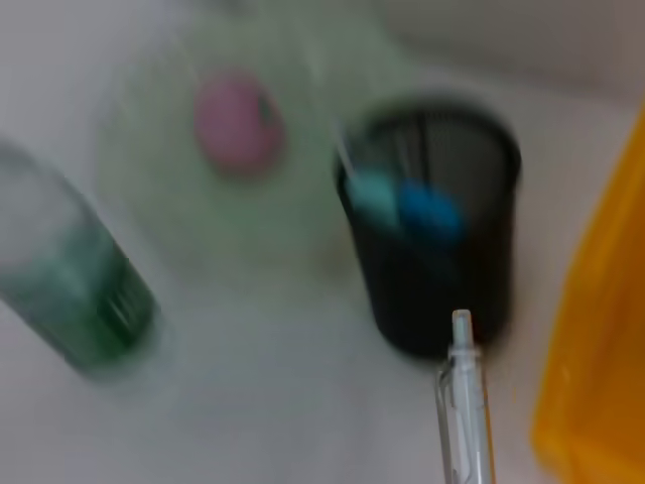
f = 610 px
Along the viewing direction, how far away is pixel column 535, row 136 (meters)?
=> 0.445 meters
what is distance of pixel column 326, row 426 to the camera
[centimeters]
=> 34.1 centimeters
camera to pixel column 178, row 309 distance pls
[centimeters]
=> 41.6 centimeters
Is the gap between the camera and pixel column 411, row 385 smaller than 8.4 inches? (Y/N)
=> N
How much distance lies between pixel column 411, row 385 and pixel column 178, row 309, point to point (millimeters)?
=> 169 millimeters
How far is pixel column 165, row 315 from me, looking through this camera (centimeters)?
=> 41.4 centimeters
